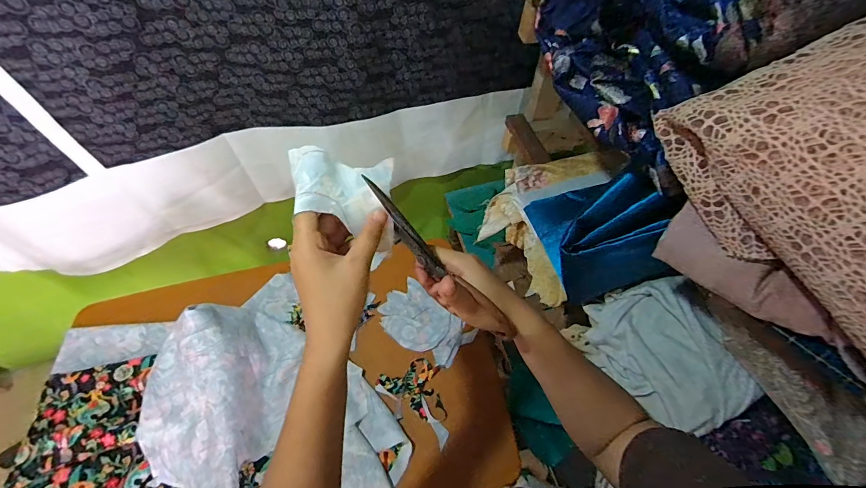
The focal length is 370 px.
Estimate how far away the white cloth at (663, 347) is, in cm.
46.2
